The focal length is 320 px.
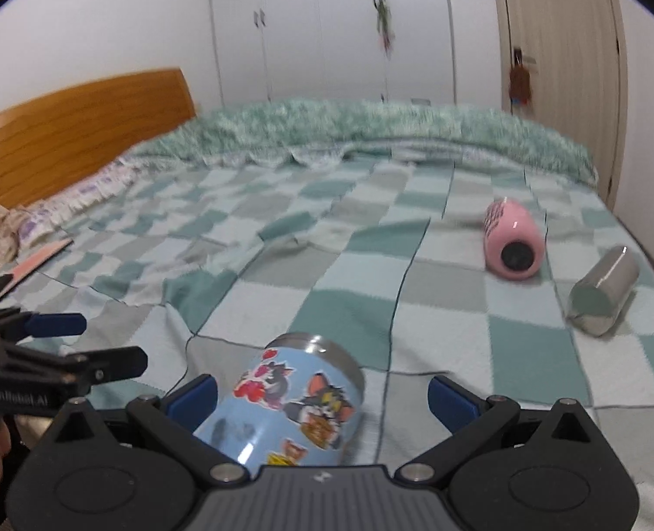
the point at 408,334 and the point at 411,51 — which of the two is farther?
the point at 411,51

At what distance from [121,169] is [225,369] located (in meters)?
1.188

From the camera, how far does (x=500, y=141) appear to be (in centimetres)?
77.5

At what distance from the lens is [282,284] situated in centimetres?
38.8

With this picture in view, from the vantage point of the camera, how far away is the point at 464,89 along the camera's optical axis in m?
1.657

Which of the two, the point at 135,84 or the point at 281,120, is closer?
the point at 281,120

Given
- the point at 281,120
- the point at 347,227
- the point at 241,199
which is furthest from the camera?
the point at 281,120

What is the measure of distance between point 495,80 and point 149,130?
2.067 metres

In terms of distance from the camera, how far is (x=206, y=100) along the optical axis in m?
2.088

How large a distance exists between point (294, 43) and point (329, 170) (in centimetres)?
167.6

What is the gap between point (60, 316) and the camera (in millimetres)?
190

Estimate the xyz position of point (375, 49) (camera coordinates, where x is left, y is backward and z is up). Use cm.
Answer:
(-30.2, -171.6, 139.3)

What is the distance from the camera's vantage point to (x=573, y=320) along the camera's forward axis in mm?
279

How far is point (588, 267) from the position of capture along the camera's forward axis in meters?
0.351

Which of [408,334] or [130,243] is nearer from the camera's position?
[408,334]

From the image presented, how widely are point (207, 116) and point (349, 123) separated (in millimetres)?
677

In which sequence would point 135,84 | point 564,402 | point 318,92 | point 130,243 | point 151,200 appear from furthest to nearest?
point 318,92
point 135,84
point 151,200
point 130,243
point 564,402

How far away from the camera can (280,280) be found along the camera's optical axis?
39.6 cm

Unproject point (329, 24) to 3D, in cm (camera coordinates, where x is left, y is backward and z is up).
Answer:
(-1.8, -170.2, 161.5)

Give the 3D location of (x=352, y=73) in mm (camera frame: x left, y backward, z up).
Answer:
(-163, -1852, 1269)

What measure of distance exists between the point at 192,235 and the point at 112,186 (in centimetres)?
76.0

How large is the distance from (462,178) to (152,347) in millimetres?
729

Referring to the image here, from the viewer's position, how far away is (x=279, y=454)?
0.429 feet
